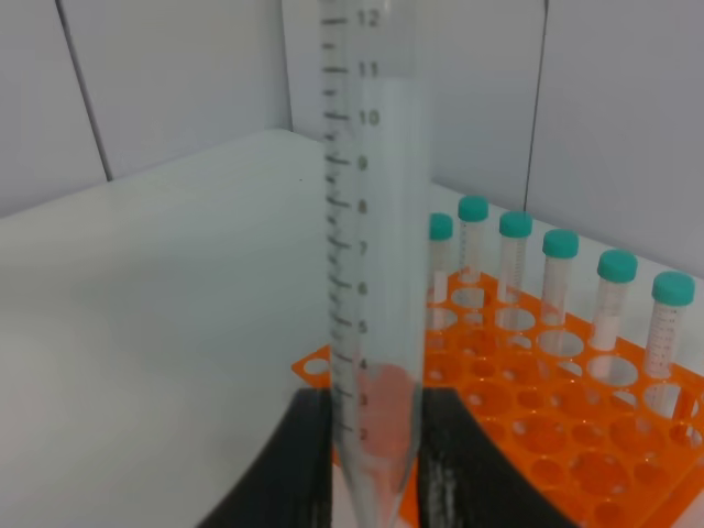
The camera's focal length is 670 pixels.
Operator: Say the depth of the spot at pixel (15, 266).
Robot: About 67.7 cm
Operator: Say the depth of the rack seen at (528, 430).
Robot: About 42.8 cm
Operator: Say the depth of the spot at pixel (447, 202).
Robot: About 78.2 cm
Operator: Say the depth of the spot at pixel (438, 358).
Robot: About 48.9 cm
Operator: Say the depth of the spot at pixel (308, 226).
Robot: About 73.6 cm
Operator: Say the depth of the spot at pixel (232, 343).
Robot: About 56.0 cm
